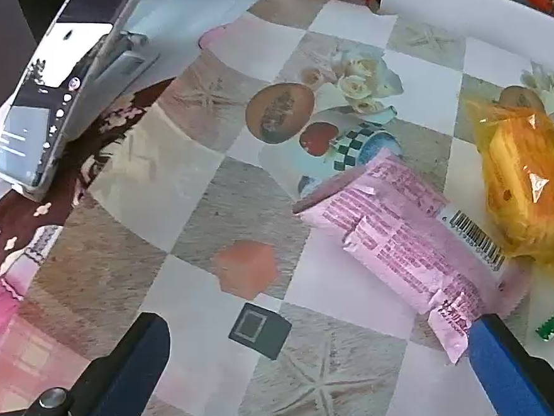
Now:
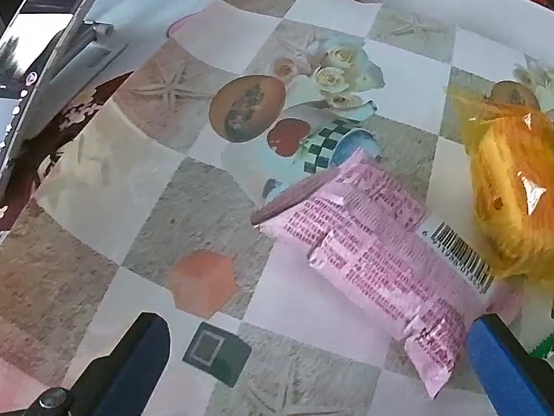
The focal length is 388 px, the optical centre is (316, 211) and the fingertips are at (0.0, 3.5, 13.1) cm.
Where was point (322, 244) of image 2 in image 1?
[356, 229]
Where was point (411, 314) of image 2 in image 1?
[434, 288]
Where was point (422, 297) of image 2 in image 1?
[444, 272]
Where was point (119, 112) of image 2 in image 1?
[164, 116]
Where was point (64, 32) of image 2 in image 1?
[104, 41]
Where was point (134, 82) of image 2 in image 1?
[176, 89]
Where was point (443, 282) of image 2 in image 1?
[461, 260]
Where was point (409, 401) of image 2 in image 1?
[433, 369]
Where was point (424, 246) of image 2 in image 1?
[444, 230]
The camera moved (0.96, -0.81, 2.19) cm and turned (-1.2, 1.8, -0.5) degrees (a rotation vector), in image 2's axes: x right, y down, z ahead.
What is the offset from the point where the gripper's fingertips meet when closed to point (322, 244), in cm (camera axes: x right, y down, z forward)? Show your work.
In image 1: (356, 229)
Lens distortion: small
Corrected for the turn = (356, 229) rotated by (1.2, -1.8, 0.5) degrees = (344, 221)
Parallax in y = 221 - 244 = -23 px
Pixels from centre = 221 - 211 = 10 px
Depth = (focal length * move down - pixels from centre * move ahead) / parallax = (388 * (-0.81) - 10 * 2.19) / (-23) = (-314.28 - 21.9) / (-23) = -336.18 / (-23) = 14.6 cm
Right of the camera = (x - centre x) * depth / focal length = (322 - 316) * 14.6 / 388 = 0.2 cm
Down from the camera = (y - centre y) * depth / focal length = (244 - 211) * 14.6 / 388 = 1.2 cm
Offset = (right, down, depth) - fingertips = (0.2, 1.2, 14.6) - (0.0, 3.5, 13.1) = (0.2, -2.3, 1.5) cm
Between the fingers? no
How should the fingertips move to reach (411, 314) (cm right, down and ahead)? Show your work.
In image 1: (434, 288)
Lens distortion: small
Corrected for the turn = (434, 288) rotated by (1.2, -1.8, 0.5) degrees = (420, 280)
Parallax in y = 280 - 314 = -34 px
Pixels from centre = 280 - 211 = 69 px
Depth = (focal length * move down - pixels from centre * move ahead) / parallax = (388 * (-0.81) - 69 * 2.19) / (-34) = (-314.28 - 151.11) / (-34) = -465.39 / (-34) = 13.7 cm
Right of the camera ≈ 3.5 cm
Down from the camera ≈ 3.8 cm
Offset = (right, down, depth) - fingertips = (3.5, 3.8, 13.7) - (0.0, 3.5, 13.1) = (3.5, 0.3, 0.6) cm
Between the fingers? maybe
